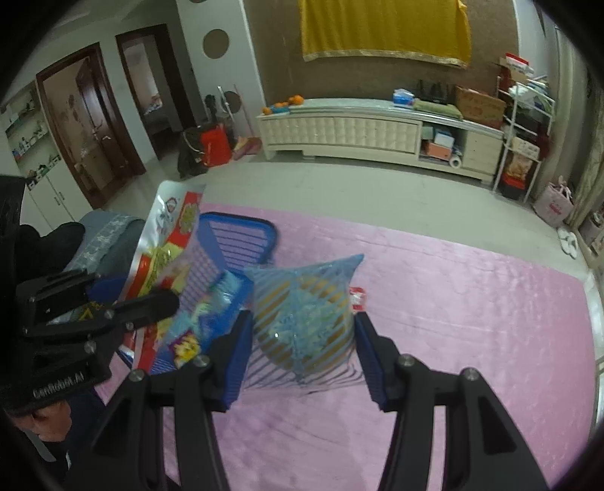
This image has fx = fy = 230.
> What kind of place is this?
It looks like a living room in a home.
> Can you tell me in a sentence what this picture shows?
Black gripper jaws with blue inner pads hold a clear plastic packet above a pink-covered surface, next to a blue basket and colorful packages.
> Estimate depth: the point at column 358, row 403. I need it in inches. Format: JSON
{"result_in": 9.7}
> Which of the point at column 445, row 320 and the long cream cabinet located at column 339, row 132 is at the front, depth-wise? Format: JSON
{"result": "point at column 445, row 320"}
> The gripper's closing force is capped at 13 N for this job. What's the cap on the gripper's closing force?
13 N
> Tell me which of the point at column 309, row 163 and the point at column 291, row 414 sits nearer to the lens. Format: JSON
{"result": "point at column 291, row 414"}
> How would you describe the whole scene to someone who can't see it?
In the foreground, a gripper holds a transparent packet over a pink surface, with a blue plastic basket and bright packages on the left and another black gripper at the left edge. Behind that is a room with a pale floor, a long cream cabinet under a yellow cloth, and a white shelf rack on the right. Doorways with dark wooden frames are at the back left.
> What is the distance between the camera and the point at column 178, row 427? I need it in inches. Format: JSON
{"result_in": 1.6}
